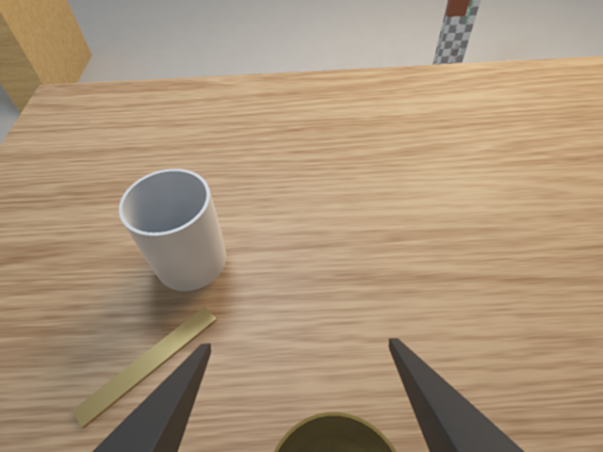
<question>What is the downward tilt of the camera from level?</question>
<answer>Approximately 51°.</answer>
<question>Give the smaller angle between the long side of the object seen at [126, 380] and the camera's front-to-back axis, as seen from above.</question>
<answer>Approximately 48°.</answer>
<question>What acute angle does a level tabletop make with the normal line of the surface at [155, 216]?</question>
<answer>Approximately 1°.</answer>
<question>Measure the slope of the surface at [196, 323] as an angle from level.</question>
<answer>Approximately 0°.</answer>
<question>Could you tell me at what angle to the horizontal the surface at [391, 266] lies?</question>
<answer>Approximately 0°.</answer>
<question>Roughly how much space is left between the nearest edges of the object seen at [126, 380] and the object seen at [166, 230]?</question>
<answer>Approximately 0.03 meters.</answer>
